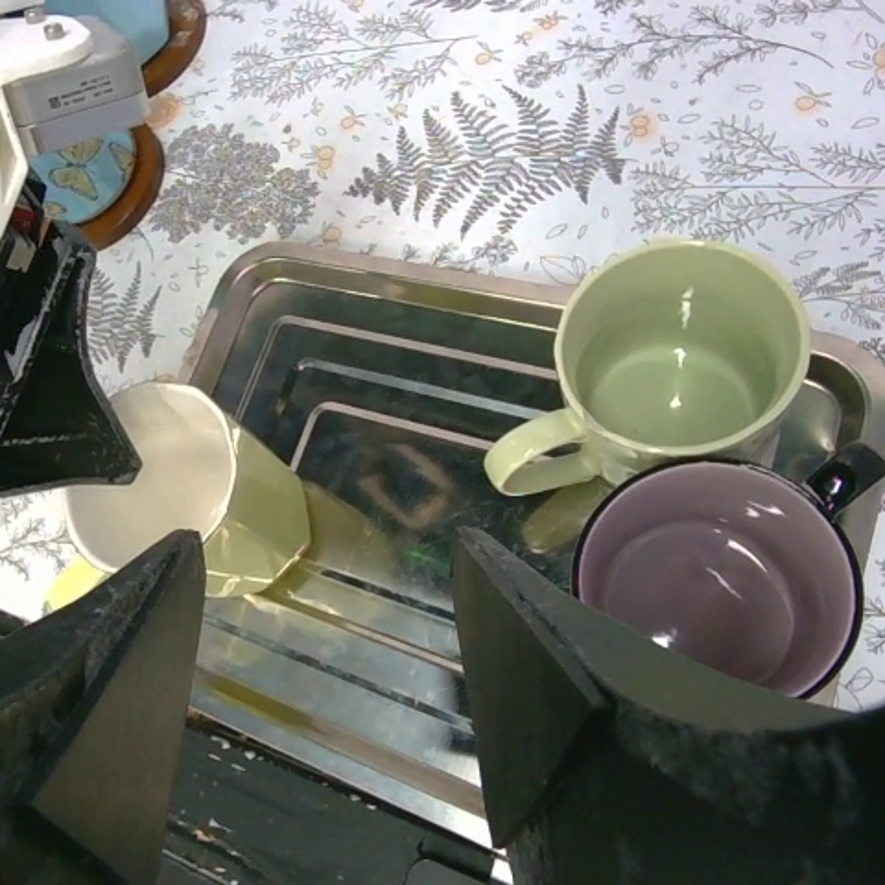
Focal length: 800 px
Query: If a printer prints this photo starting from its top edge, which of the mauve cup seen at (731,572) or the pale green cup seen at (675,360) gets printed first?
Result: the pale green cup
Query: Calling sorted(objects, key=lambda o: o.y) on pixel coordinates with y pointing down, which is last, the pale green cup seen at (675,360) or the mauve cup seen at (731,572)?
Result: the mauve cup
